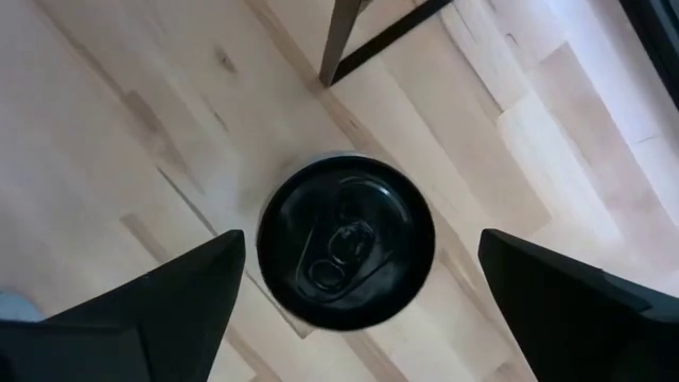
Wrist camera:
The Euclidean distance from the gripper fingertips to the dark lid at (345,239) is 10mm.
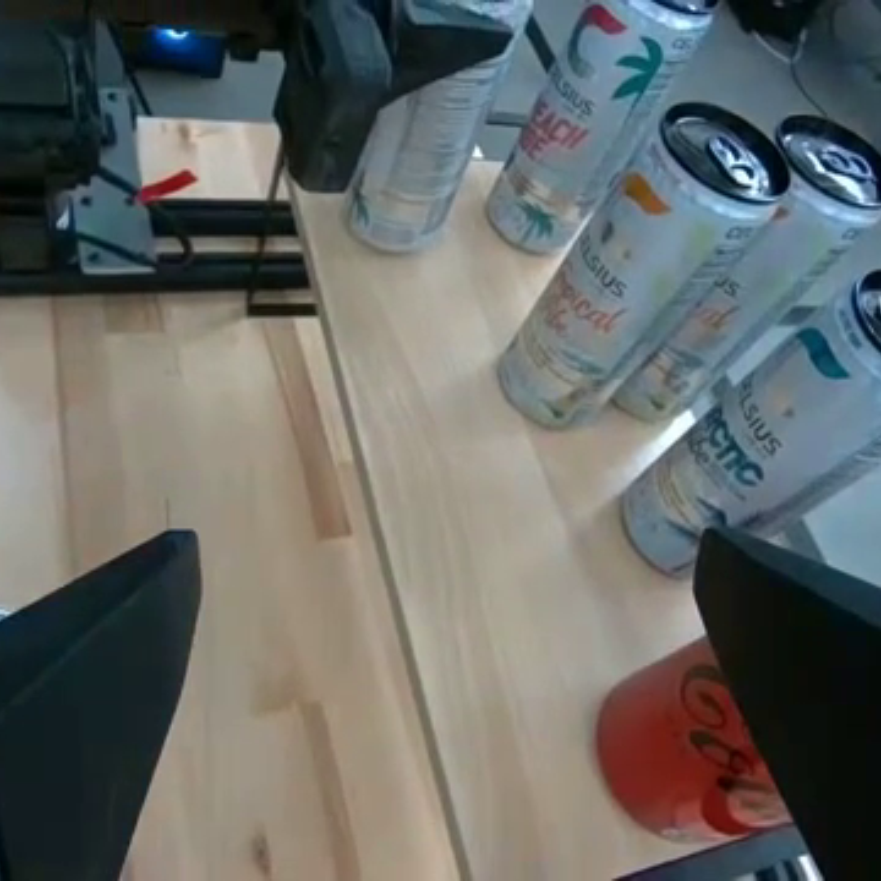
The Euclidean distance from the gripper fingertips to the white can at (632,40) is 331mm.
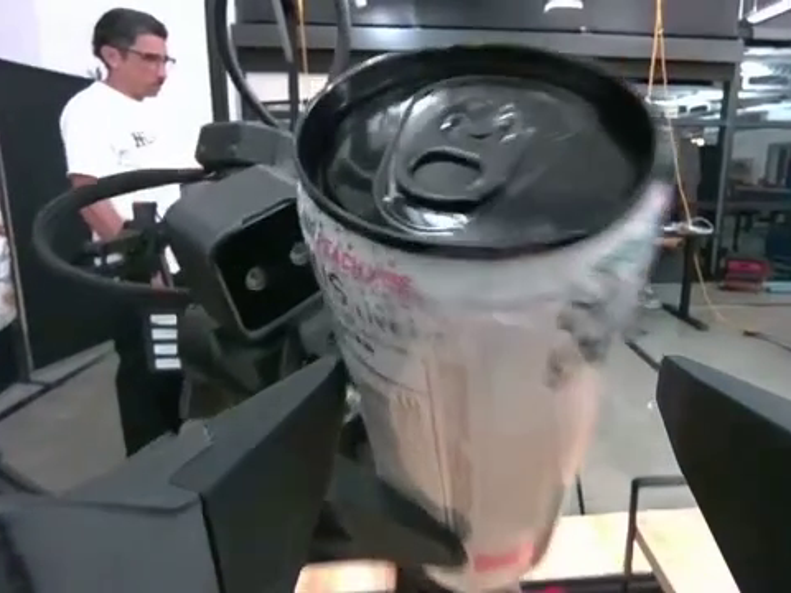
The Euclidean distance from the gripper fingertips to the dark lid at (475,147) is 50mm.
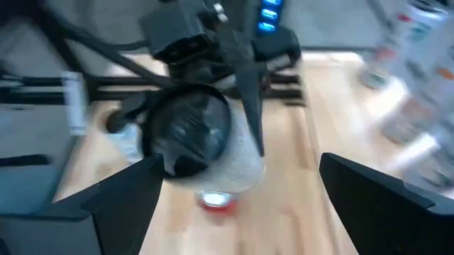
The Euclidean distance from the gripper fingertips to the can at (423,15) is 378mm.
